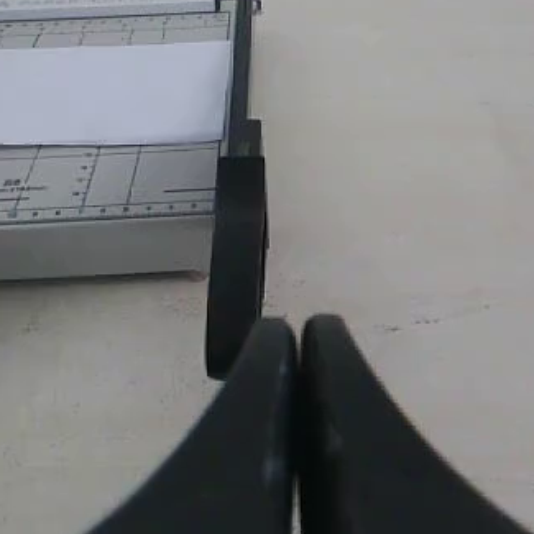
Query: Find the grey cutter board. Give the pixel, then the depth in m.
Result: <28, 201>, 0.373 metres
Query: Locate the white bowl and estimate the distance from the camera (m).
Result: I don't see a white bowl.
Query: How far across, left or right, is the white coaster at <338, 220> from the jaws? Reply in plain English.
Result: I don't see any white coaster in this image.
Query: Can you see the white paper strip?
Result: yes
